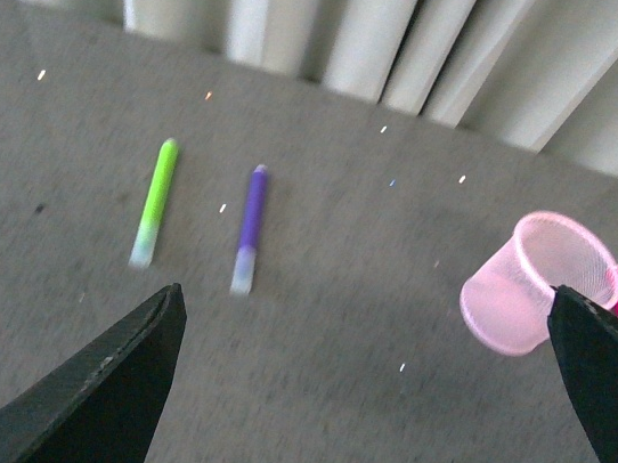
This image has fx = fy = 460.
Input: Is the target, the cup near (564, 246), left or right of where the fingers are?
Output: Right
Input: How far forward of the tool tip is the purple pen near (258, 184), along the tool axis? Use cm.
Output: 30.6 centimetres
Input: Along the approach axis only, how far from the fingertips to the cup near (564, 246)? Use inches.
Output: 9.4 inches
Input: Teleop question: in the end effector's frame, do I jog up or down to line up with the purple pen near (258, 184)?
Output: Down
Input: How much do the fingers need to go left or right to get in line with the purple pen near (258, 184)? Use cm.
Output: Left by 6.9 centimetres
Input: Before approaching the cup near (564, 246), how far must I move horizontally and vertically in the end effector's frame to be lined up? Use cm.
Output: Right by 19.8 centimetres, down by 15.1 centimetres
